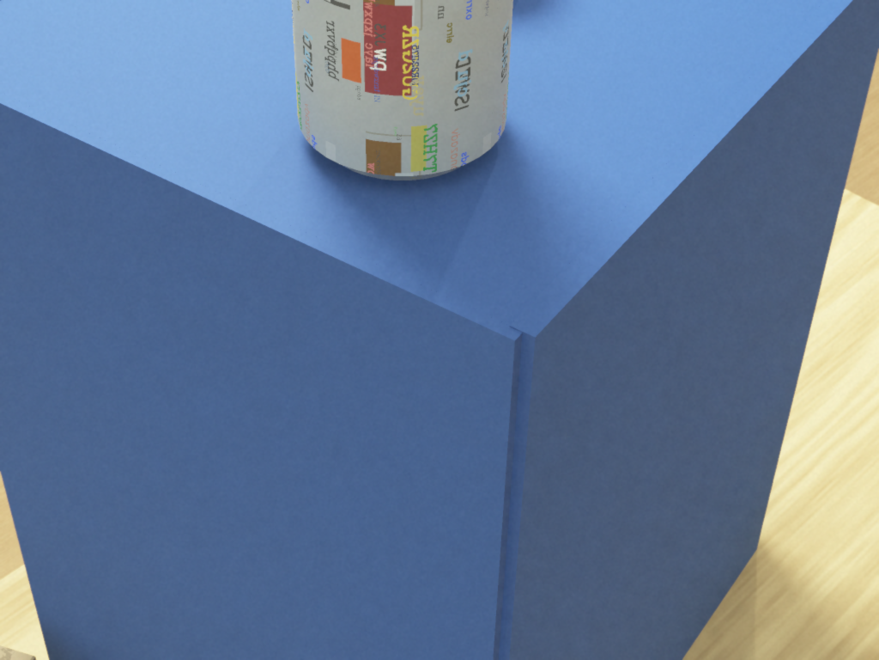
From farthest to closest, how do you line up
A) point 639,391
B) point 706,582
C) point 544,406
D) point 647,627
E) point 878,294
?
point 878,294
point 706,582
point 647,627
point 639,391
point 544,406

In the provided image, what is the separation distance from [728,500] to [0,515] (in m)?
1.506

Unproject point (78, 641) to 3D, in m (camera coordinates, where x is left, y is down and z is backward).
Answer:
(0.153, 0.132, -0.653)

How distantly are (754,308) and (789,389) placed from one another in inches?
4.71

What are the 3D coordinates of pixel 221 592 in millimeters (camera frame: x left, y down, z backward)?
(78, 94, -551)

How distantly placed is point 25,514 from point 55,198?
0.189 meters

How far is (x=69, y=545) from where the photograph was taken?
1.978ft

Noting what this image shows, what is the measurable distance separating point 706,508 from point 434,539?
20.1 centimetres

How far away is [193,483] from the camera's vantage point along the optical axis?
517 mm

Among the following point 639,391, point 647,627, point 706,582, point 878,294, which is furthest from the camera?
point 878,294

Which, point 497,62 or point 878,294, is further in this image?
point 878,294

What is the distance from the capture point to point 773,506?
30.45 inches

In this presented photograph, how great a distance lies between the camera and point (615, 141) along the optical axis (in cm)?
44.5

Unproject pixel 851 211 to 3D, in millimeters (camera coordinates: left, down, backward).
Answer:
(-256, -73, -953)

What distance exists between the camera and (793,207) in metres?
0.548

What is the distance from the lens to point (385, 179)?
16.90 inches

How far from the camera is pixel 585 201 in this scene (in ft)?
1.391

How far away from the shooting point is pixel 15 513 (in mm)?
616

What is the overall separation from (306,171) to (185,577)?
7.62 inches

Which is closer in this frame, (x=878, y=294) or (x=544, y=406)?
(x=544, y=406)

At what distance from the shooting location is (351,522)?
0.474 metres

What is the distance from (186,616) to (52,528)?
6.9cm
